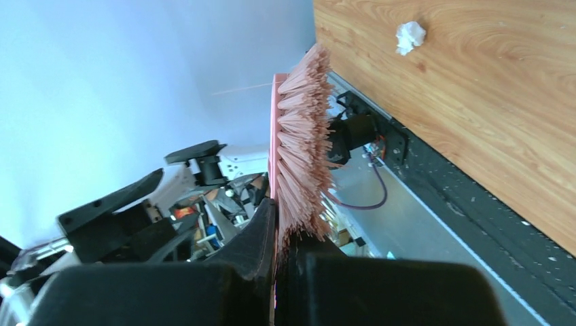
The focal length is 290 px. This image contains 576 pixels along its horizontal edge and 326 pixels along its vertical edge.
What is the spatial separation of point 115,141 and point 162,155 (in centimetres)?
11.8

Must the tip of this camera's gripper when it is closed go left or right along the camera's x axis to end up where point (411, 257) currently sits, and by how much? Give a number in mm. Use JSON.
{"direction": "right", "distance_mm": 21}

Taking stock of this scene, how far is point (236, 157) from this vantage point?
585 mm

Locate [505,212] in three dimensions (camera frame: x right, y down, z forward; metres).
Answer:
(0.281, 0.065, 0.367)

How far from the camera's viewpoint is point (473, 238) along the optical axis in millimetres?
433

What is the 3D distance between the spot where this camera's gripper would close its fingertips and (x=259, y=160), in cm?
43.2

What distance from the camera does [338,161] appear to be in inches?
21.23

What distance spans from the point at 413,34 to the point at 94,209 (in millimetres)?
431

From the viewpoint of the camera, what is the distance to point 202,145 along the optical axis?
61.0cm

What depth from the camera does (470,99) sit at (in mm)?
354

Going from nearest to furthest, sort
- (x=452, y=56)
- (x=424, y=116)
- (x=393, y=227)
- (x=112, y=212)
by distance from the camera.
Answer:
(x=112, y=212), (x=452, y=56), (x=424, y=116), (x=393, y=227)

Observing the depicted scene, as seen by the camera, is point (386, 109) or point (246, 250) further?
point (386, 109)

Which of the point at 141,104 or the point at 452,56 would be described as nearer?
the point at 452,56

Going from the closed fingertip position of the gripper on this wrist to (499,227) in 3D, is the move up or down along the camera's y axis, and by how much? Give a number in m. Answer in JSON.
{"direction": "down", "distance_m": 0.069}

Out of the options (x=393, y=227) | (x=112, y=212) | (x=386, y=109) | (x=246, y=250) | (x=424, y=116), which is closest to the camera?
(x=246, y=250)

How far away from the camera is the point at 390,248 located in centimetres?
75.2

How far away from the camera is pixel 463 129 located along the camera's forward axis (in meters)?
0.382

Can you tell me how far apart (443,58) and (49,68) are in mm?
711

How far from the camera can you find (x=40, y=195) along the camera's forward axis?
71.3cm

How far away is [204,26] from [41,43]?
0.312m

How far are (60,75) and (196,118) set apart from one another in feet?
0.965

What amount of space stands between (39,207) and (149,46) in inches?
19.75

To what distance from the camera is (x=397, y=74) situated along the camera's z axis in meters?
0.466

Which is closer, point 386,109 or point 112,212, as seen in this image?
point 112,212

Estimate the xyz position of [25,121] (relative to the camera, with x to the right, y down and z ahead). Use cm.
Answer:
(-55.1, -8.5, 61.2)

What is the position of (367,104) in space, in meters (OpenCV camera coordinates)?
(0.164, -0.112, 0.579)

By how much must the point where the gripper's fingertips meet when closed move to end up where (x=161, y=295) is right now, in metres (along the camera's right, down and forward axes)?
(-0.008, -0.003, -0.118)
